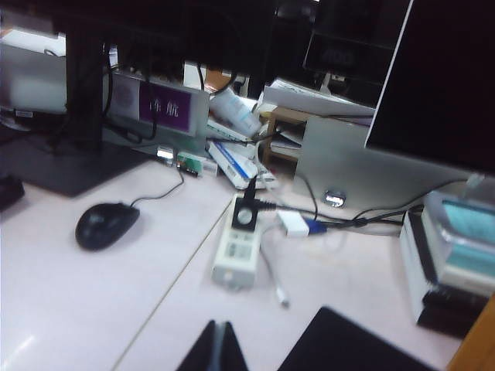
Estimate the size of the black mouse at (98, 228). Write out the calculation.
True size ~ 8.6 cm
Endpoints: (81, 246), (123, 204)
Apparent size = sqrt((123 - 81)**2 + (246 - 204)**2) = 59 px
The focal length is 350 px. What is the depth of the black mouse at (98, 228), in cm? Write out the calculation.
Depth = focal length * true size / apparent size = 350 * 8.6 / 59 = 51.0 cm
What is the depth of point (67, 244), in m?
0.49
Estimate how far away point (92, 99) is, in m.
0.68
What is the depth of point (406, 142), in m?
0.47
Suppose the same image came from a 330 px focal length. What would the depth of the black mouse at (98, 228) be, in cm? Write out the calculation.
Depth = focal length * true size / apparent size = 330 * 8.6 / 59 = 48.1 cm
